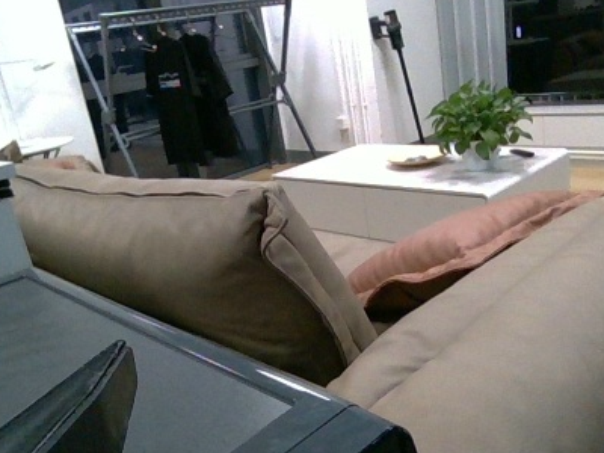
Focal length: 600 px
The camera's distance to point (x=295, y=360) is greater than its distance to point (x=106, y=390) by 629 millimeters.
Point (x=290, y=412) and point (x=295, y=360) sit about 389 millimeters from each other.
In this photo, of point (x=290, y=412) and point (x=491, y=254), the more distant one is point (x=491, y=254).
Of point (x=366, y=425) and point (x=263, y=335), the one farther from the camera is point (x=263, y=335).
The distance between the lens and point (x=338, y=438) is 302 millimeters.
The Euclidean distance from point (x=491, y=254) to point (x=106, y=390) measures 944 millimeters.
